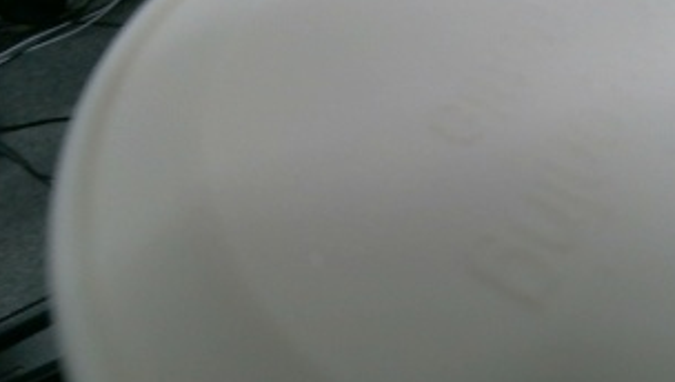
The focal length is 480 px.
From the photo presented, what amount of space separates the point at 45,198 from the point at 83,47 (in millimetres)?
657

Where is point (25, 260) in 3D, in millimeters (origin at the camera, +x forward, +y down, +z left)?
(1471, 197, 880)

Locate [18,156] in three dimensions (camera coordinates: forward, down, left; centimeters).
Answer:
(165.2, -11.3, 101.5)

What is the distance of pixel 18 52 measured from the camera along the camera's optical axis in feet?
6.30

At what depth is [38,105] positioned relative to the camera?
176.5 cm

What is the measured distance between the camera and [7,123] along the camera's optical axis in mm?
1731

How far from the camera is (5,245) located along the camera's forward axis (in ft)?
4.93

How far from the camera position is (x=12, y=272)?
145.7 centimetres

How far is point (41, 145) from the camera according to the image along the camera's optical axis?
1.67 meters

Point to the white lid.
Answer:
(474, 187)

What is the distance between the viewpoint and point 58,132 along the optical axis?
66.62 inches

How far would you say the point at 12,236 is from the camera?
151.4 cm
